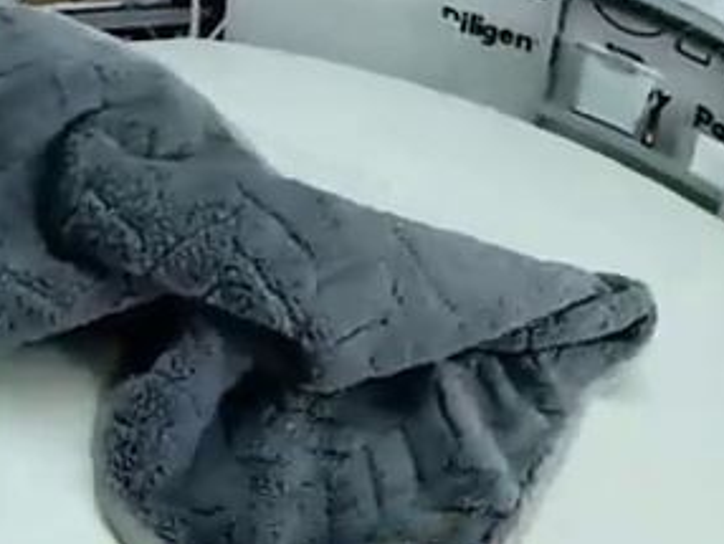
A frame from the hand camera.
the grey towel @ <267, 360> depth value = 16.2cm
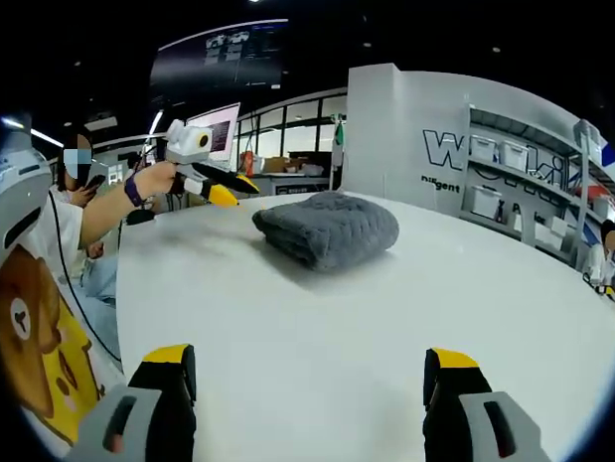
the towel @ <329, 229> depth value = 27.5cm
